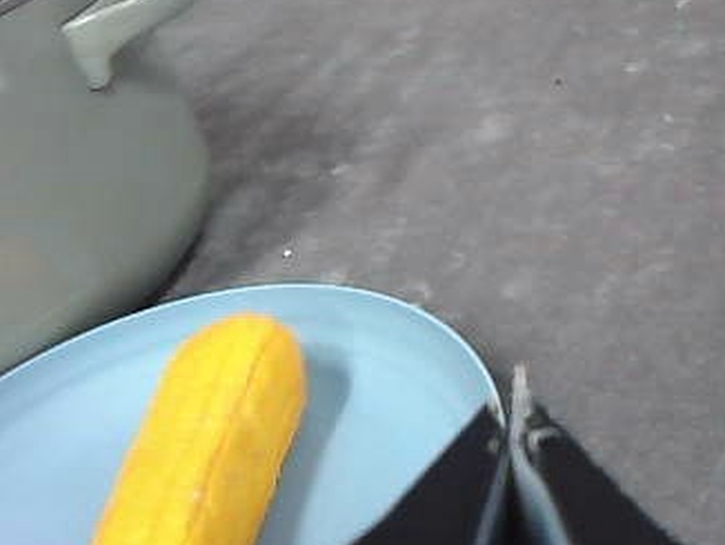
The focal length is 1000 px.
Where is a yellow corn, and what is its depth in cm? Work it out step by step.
Position in the image: (196, 481)
Edges: (129, 453), (270, 501)
Apparent size = √((270 - 129)² + (501 - 453)²) = 149 px
Actual size ≈ 4.1 cm
Distance from the camera = focal length · actual size / apparent size = 1000 · 4.1 / 149 = 27.5 cm
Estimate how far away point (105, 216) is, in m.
0.360
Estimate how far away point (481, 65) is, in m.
0.559
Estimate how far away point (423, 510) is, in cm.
9.6
